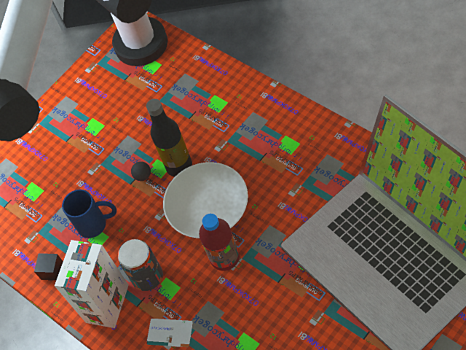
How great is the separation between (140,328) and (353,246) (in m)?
0.453

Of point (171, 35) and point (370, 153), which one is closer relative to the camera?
point (370, 153)

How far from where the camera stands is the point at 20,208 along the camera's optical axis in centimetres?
192.4

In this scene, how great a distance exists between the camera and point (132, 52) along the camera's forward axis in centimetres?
205.3

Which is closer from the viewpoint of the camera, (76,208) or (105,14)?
(76,208)

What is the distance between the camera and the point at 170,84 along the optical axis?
202.9 centimetres

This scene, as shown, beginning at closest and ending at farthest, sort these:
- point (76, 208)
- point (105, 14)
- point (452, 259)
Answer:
1. point (452, 259)
2. point (76, 208)
3. point (105, 14)

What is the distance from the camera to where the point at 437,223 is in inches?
66.76

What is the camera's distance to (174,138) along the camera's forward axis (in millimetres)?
1782

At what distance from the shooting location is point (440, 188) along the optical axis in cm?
165.3

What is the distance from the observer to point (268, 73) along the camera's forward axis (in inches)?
117.48

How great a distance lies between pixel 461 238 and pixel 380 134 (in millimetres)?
253

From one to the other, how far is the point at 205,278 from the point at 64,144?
48.8 cm

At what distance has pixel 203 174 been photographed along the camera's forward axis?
1.868 metres

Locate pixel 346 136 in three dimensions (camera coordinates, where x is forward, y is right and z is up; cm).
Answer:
(188.0, 24.5, 8.2)

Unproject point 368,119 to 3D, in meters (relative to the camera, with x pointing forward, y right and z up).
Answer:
(2.825, 0.436, 0.180)

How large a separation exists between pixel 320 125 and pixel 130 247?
0.506 meters
